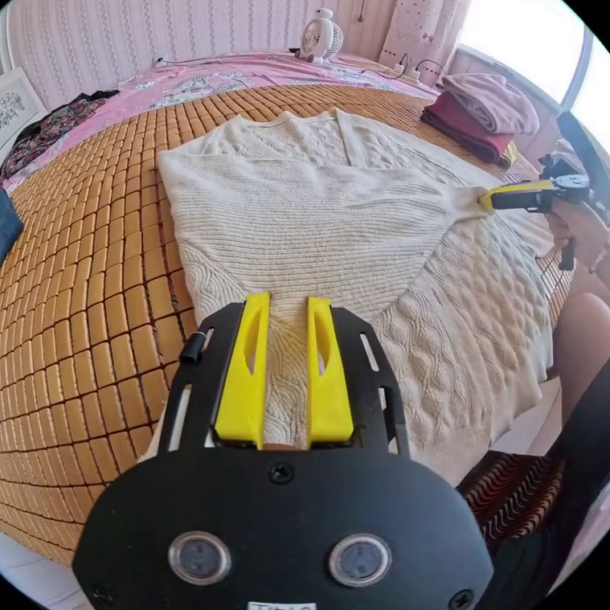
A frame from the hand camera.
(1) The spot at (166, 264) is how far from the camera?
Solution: Depth: 20.4 centimeters.
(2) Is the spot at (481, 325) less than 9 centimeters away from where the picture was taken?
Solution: No.
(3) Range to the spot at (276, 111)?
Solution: 38.5 centimeters.
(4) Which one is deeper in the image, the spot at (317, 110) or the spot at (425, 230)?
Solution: That would be the spot at (317, 110).
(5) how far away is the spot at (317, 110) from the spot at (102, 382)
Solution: I get 62.4 centimeters.
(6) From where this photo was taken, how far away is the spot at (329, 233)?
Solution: Maybe 23.1 centimeters.
